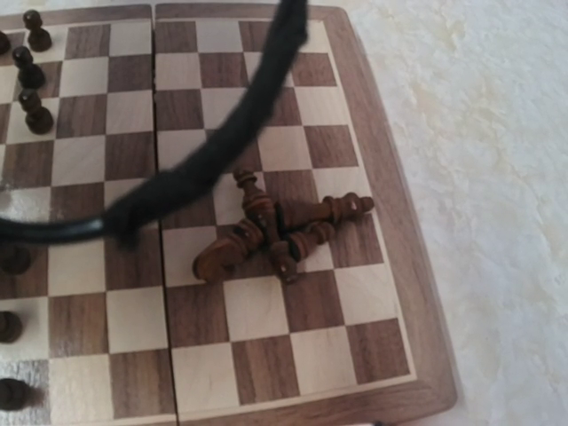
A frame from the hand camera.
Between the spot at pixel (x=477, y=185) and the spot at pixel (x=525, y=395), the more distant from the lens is the spot at pixel (x=477, y=185).
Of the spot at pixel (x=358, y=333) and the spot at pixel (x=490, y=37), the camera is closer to the spot at pixel (x=358, y=333).
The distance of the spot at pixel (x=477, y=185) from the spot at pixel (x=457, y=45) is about fourteen centimetres.
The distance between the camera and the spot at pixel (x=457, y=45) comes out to thirty-seven centimetres.
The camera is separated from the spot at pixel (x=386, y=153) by twenty-eight centimetres.
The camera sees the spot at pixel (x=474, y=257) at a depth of twenty-nine centimetres.
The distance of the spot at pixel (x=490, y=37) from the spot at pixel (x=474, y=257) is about twenty-three centimetres.
